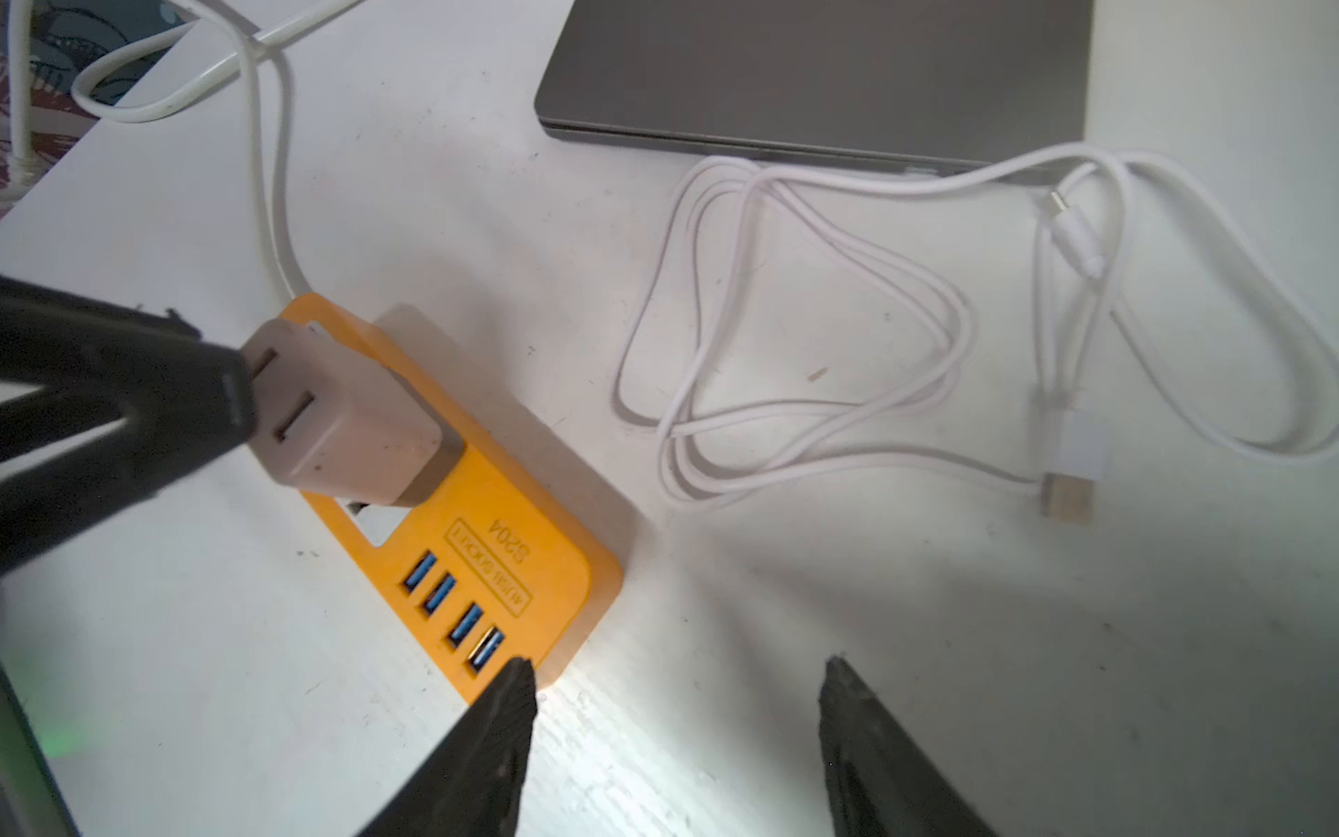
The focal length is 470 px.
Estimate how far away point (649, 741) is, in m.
0.14
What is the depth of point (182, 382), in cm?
8.1
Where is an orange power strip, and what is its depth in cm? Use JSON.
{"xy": [495, 577], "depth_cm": 13.6}
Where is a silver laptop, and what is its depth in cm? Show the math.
Position in the image: (936, 85)
Edge pixels: (540, 86), (1086, 86)
Size in the image = 1086 - 540 = 546 px
True size ~ 21.3 cm
Distance from the camera = focal length * true size / size in the image = 470 * 21.3 / 546 = 18.3 cm
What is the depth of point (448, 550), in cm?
14.0
